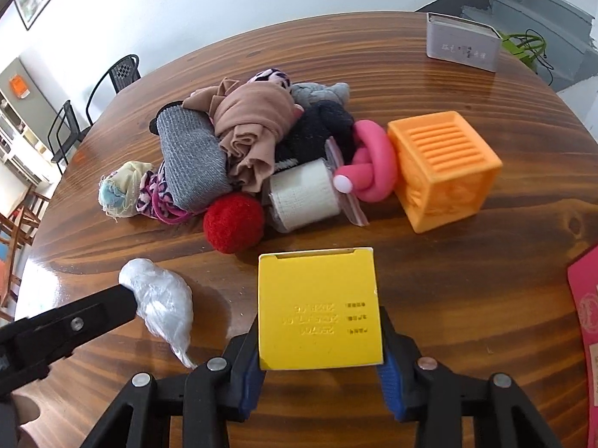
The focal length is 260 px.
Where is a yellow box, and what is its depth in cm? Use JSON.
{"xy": [320, 310], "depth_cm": 8.9}
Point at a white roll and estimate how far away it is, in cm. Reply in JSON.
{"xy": [303, 198], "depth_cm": 15.4}
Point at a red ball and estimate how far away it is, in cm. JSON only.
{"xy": [234, 222], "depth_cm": 15.4}
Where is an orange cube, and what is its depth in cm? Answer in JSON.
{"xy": [444, 168], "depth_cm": 12.4}
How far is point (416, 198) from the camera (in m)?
0.15
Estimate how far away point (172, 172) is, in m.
0.15
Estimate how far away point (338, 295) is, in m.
0.09
